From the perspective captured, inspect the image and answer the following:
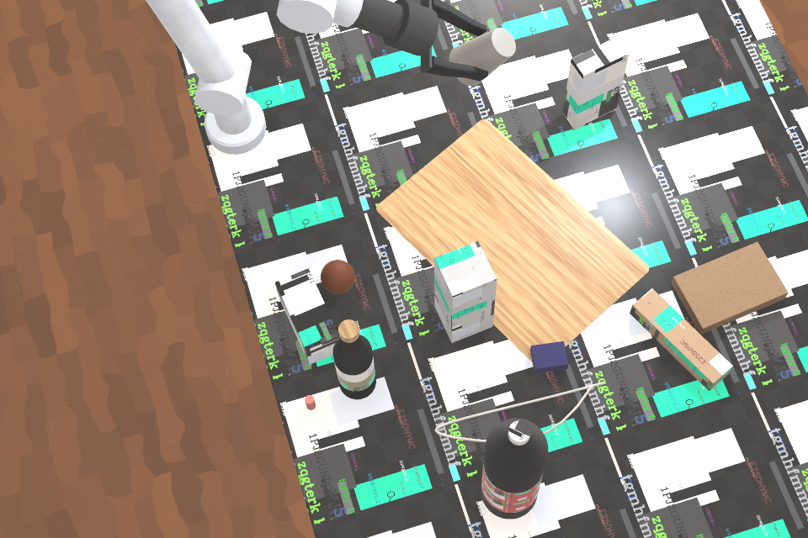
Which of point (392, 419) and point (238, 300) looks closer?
point (392, 419)

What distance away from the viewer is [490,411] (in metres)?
2.150

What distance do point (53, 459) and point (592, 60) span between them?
58.79 inches

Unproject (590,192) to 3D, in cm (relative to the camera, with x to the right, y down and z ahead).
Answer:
(31.9, -13.2, 231.2)

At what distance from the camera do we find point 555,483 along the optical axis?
210.3 centimetres

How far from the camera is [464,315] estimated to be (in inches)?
83.27

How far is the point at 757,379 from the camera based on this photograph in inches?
85.24

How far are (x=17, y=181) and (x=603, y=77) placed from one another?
1588 mm

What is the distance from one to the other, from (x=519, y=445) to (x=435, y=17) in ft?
2.086

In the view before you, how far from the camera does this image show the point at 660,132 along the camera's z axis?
2.356m

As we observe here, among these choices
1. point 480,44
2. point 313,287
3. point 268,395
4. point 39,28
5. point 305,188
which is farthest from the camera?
point 39,28

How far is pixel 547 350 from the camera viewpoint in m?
2.171

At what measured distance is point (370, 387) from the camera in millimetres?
2149

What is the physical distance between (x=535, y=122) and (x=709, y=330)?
0.478m

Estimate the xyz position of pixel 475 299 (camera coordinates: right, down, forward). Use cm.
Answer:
(11.1, 4.7, 207.5)

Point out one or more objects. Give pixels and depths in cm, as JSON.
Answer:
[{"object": "block", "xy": [549, 357], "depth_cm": 216.5}, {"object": "cup", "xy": [484, 52], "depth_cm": 202.8}]

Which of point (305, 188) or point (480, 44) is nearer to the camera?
point (480, 44)

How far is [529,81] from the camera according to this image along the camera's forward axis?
2.405m
